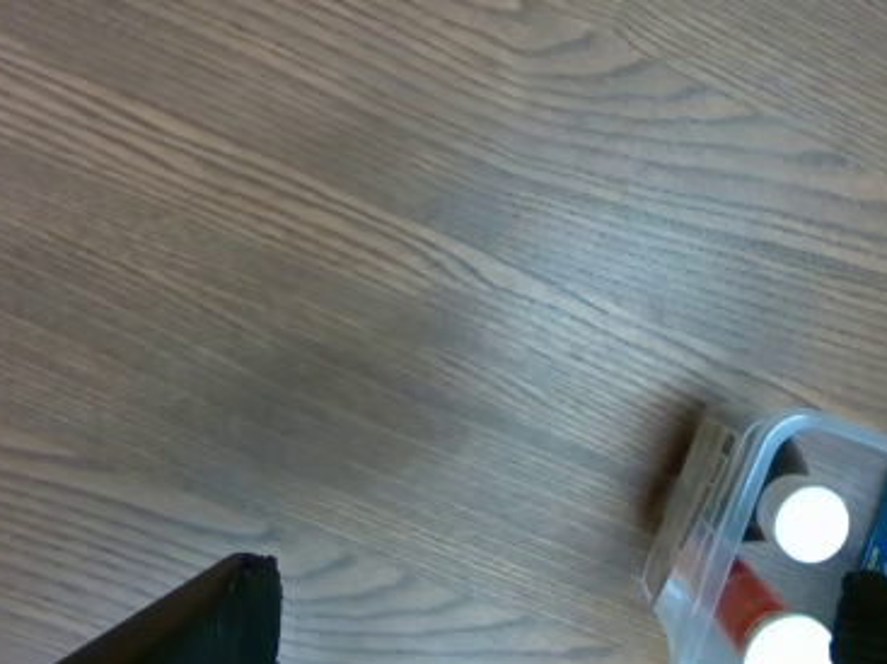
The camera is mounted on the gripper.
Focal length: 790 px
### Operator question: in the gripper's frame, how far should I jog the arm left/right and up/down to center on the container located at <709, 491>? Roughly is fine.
Right: 7 centimeters and down: 14 centimeters

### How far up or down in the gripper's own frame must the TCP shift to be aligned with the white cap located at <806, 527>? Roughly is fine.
Down: 13 centimeters

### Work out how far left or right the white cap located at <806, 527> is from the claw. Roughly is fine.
Right: 9 centimeters

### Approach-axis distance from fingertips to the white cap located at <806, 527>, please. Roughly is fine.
16 centimeters

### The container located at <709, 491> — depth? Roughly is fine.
34 centimeters

